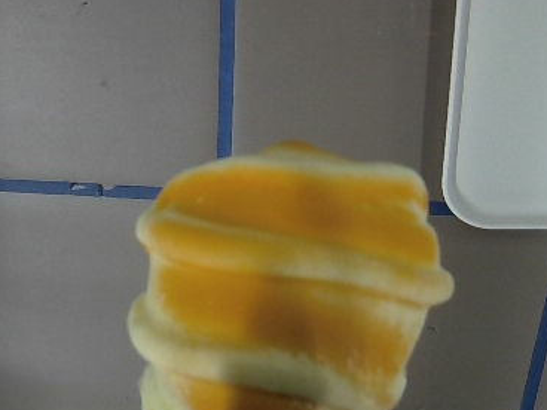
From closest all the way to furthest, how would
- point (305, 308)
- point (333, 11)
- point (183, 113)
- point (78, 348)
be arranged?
point (305, 308), point (333, 11), point (183, 113), point (78, 348)

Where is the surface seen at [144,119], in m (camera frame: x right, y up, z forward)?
(-0.089, 0.059, 0.469)

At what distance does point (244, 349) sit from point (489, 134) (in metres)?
0.356

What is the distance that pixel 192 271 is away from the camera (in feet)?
0.495

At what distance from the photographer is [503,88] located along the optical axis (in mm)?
450

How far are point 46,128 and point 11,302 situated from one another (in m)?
0.150

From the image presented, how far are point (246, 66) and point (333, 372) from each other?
0.331 meters

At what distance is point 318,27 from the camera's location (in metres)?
0.443

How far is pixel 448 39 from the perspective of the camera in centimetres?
44.2

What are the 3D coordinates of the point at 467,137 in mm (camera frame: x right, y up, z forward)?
(126, 44, 463)

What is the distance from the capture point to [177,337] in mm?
148

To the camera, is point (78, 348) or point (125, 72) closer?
point (125, 72)

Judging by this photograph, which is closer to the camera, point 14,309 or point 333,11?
point 333,11

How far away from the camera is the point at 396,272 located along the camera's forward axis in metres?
0.154

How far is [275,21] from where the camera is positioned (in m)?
0.442

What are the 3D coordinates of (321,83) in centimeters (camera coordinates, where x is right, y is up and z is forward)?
(3.1, 7.9, 45.6)

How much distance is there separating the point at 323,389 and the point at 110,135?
36.0 centimetres

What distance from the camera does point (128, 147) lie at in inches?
18.81

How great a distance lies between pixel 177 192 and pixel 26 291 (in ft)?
1.349

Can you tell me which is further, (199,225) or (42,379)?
(42,379)

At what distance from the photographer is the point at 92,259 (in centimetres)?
51.1

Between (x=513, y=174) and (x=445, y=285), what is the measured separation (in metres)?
0.333

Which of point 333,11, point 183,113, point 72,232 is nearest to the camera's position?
point 333,11
